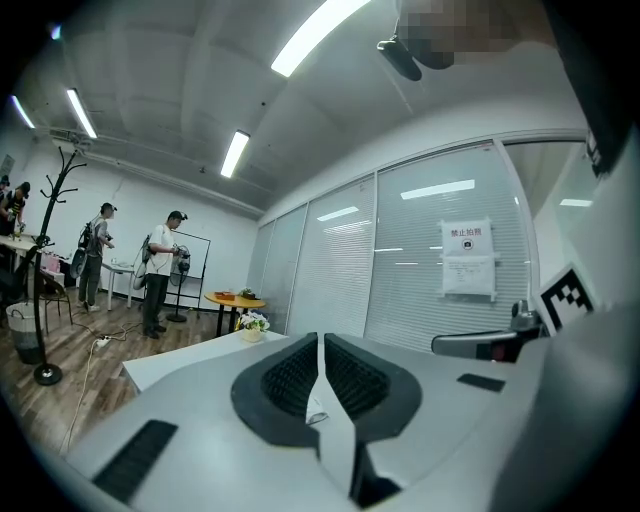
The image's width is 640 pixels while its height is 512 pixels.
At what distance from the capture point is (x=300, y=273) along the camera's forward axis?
2003 millimetres

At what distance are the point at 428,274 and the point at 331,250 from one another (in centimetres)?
99.0

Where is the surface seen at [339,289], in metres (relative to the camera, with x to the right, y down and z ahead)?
(0.185, 0.292, 1.456)

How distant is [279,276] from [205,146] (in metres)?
3.57

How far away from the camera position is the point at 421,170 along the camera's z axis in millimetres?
1033

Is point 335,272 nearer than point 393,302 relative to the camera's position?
No

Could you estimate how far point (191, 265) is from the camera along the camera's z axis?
9.406 feet

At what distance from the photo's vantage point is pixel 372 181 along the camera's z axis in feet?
4.59

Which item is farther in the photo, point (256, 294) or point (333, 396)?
point (256, 294)

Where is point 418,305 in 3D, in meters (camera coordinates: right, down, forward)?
(0.668, 0.312, 0.904)

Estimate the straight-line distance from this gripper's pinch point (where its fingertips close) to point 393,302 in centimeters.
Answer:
110.7

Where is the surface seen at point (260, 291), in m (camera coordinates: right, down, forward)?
(-1.231, 0.651, 2.943)

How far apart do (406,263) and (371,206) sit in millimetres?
647

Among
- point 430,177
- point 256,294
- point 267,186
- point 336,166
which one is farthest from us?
point 267,186

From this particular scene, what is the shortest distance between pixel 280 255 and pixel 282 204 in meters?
1.17

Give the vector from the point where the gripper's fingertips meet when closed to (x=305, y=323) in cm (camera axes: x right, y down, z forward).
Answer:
(-18.9, 71.2, 161.7)

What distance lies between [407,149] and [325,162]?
1.33 metres

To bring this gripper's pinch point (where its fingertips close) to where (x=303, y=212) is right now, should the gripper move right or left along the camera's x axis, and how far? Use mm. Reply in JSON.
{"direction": "left", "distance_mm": 274}

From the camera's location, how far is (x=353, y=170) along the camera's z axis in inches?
64.23

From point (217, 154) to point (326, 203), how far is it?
3.29 m

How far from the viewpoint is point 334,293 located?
148.9 centimetres

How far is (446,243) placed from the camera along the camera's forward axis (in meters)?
0.83

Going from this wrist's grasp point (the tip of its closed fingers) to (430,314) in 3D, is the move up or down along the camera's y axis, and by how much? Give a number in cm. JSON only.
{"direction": "down", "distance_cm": 30.6}

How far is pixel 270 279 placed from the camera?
267.6 cm

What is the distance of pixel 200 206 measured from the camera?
3149mm

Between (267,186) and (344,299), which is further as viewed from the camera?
(267,186)

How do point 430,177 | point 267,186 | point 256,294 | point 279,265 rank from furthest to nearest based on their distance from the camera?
point 267,186 > point 256,294 > point 279,265 > point 430,177
